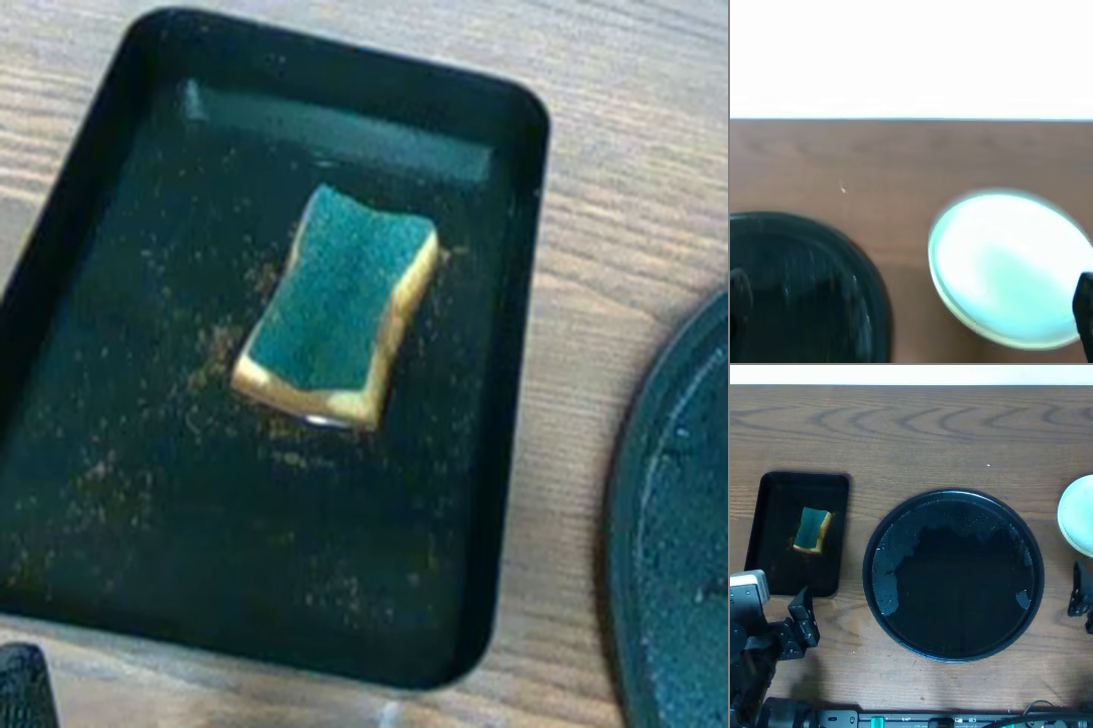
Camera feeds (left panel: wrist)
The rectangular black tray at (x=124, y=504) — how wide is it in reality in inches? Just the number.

8

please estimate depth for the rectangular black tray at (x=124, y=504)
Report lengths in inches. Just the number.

13

